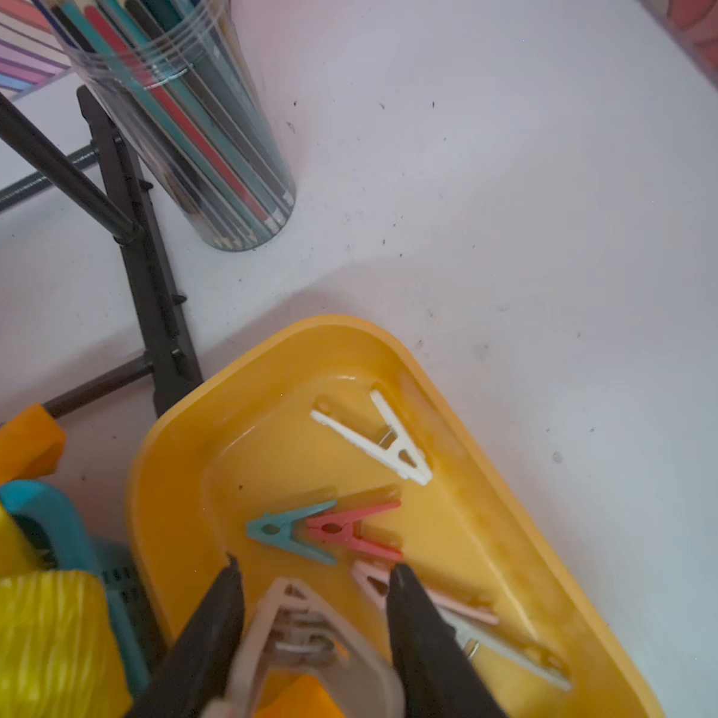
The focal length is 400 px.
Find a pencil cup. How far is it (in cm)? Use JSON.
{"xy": [198, 124], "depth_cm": 20.6}
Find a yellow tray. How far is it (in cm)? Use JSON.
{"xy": [469, 479], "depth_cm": 21.1}
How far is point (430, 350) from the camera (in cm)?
26.6
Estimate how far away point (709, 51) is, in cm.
32.2
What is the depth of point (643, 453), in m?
0.231
